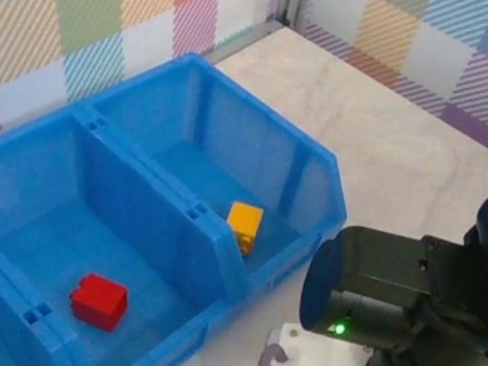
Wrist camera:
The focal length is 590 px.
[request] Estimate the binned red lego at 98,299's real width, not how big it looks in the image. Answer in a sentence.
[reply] The real width of the binned red lego at 98,299 is roughly 49 millimetres.
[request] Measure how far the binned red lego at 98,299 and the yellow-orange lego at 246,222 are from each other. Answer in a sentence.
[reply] From the binned red lego at 98,299 to the yellow-orange lego at 246,222 it is 169 millimetres.
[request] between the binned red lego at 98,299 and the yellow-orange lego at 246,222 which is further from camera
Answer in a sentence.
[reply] Of the binned red lego at 98,299 and the yellow-orange lego at 246,222, the one farther from the camera is the yellow-orange lego.
